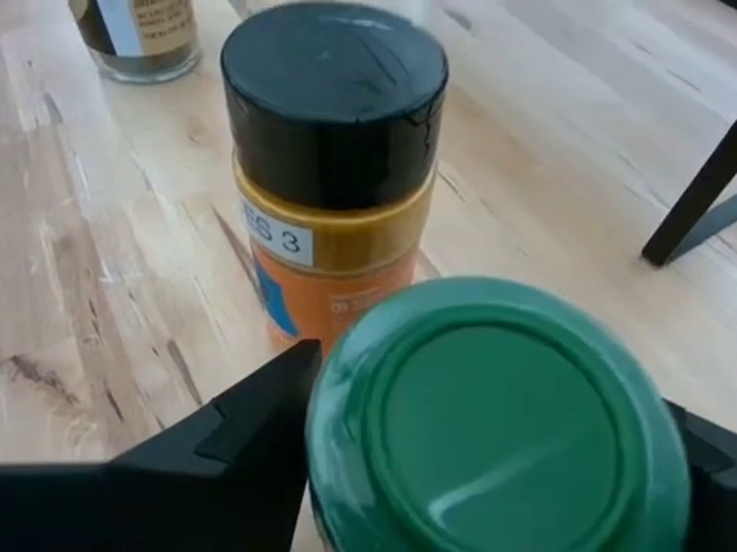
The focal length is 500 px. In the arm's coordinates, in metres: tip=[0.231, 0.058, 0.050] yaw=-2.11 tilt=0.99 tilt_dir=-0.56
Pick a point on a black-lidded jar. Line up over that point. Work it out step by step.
Black-lidded jar: pixel (340, 170)
Where the gripper would land: (412, 457)
Error right in the image ≈ -0.020 m
Error up in the image ≈ 0.020 m
Image right, in the arm's axes = (cos(yaw), sin(yaw)) = (cos(-2.11), sin(-2.11)) = (-0.513, -0.858)
Image up, in the arm's axes = (-sin(yaw), cos(yaw)) = (0.858, -0.513)
Move = error right × image right + error up × image up = -0.020 × (-0.513, -0.858) + 0.020 × (0.858, -0.513) = (0.027, 0.007) m
New position = tip + move = (0.231, 0.058) + (0.027, 0.007) = (0.258, 0.065) m
Distance to move = √(0.027² + 0.007²) = 0.028 m
Lined up before moving (within 0.02 m)? 0.028 ≥ 0.02, so no
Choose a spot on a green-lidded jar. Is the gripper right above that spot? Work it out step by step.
Green-lidded jar: pixel (495, 414)
Where the gripper would land: (412, 457)
Error right in the image ≈ 0.002 m
Error up in the image ≈ -0.027 m, ignoring height (the point only appears above the landing spot because of the viewpoint)
Image right, in the arm's axes = (cos(yaw), sin(yaw)) = (cos(-2.11), sin(-2.11)) = (-0.513, -0.858)
Image up, in the arm's axes = (-sin(yaw), cos(yaw)) = (0.858, -0.513)
Move = error right × image right + error up × image up = 0.002 × (-0.513, -0.858) + (-0.027) × (0.858, -0.513) = (-0.024, 0.012) m
New position = tip + move = (0.231, 0.058) + (-0.024, 0.012) = (0.207, 0.070) m
Distance to move = √((-0.024)² + 0.012²) = 0.027 m
Lined up (within 0.02 m)? 0.027 ≥ 0.02, so no
